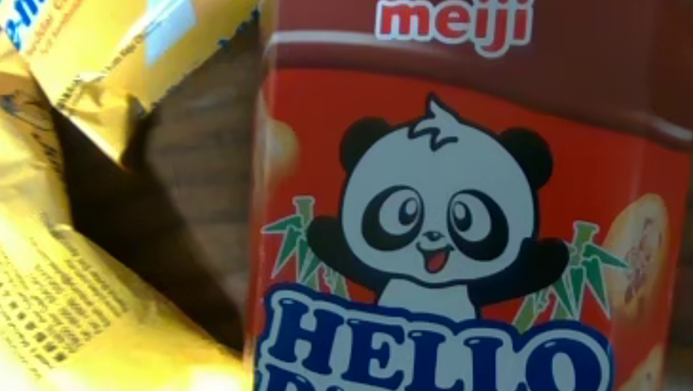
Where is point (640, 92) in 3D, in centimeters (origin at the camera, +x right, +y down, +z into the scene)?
(4.3, -1.5, 8.7)

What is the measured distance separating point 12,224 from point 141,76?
40mm

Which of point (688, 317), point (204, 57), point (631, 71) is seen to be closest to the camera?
point (631, 71)

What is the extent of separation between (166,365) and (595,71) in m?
0.101

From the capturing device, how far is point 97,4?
0.439 ft

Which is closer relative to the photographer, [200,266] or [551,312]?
[551,312]

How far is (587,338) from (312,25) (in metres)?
0.066

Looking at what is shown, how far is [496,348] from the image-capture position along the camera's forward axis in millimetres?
91

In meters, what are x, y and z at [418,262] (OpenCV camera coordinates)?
(0.011, 0.011, 0.096)

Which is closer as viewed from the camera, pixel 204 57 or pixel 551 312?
pixel 551 312

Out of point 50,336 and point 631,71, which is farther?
point 50,336

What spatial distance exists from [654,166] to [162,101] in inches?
4.43

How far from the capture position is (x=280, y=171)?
0.106 m

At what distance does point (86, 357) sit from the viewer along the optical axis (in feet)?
0.425

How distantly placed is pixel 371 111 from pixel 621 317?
0.165 ft

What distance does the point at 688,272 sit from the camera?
0.120m

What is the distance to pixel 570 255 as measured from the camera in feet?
0.292

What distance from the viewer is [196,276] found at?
0.500ft

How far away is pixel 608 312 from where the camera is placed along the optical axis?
0.088m

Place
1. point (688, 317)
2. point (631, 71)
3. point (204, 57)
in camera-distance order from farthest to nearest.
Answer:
point (204, 57) → point (688, 317) → point (631, 71)

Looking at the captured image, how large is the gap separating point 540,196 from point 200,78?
92 millimetres

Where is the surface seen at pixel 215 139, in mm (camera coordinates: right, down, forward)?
(-30, -13, 151)

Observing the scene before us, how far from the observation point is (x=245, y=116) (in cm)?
14.9
